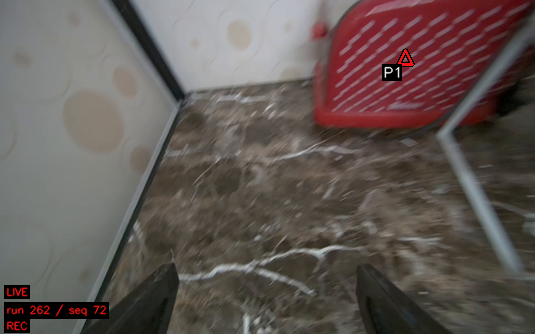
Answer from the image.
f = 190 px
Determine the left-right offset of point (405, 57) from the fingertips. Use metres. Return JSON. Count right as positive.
{"right_m": 0.182}

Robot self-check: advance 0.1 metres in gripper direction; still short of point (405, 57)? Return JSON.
{"answer": true}

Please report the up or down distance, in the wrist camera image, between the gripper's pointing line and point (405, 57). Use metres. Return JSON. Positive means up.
{"up_m": 0.097}

